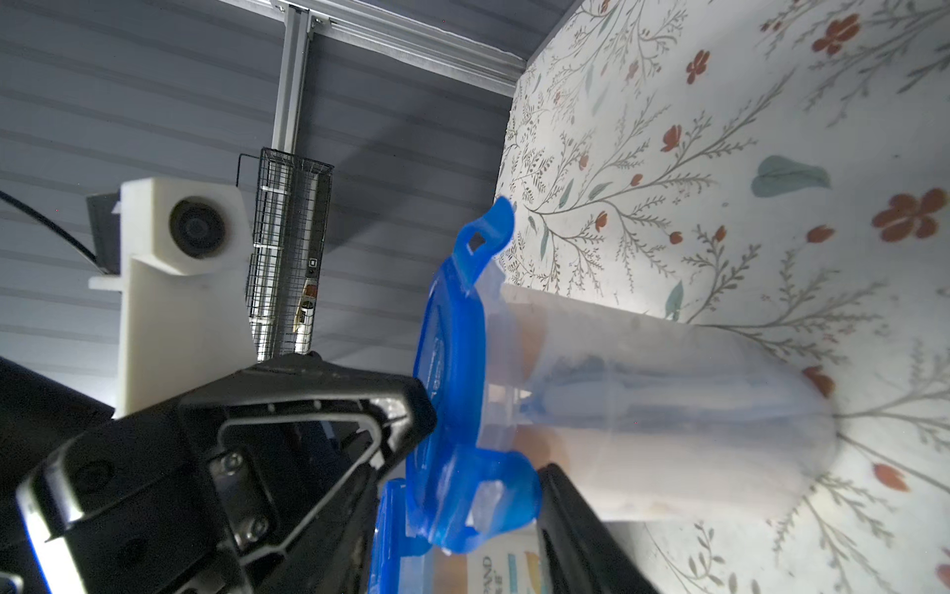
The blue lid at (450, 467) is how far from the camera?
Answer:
8.5 cm
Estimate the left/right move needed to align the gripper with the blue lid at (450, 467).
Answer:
Left by 0.3 cm
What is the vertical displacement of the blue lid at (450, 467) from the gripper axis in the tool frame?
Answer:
Up by 1.3 cm
